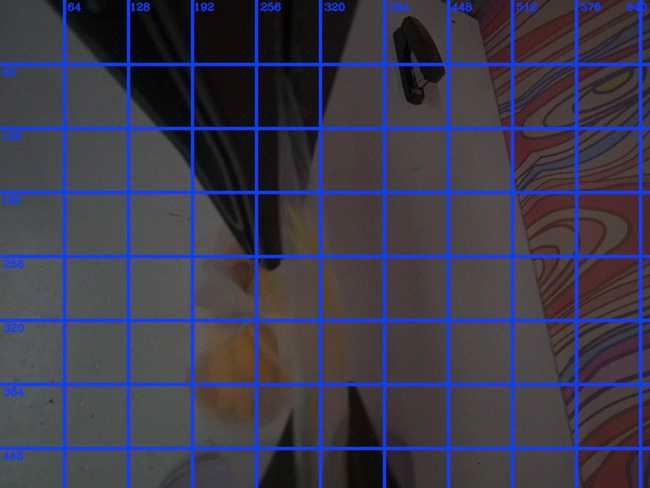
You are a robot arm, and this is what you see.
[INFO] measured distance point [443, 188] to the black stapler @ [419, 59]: 160 mm
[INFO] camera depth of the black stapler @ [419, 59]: 355 mm
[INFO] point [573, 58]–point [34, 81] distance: 643 mm
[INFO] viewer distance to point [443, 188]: 369 mm
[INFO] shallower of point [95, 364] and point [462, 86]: Point [95, 364]
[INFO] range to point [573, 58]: 402 mm
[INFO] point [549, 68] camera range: 428 mm
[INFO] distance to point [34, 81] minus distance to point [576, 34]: -187 mm
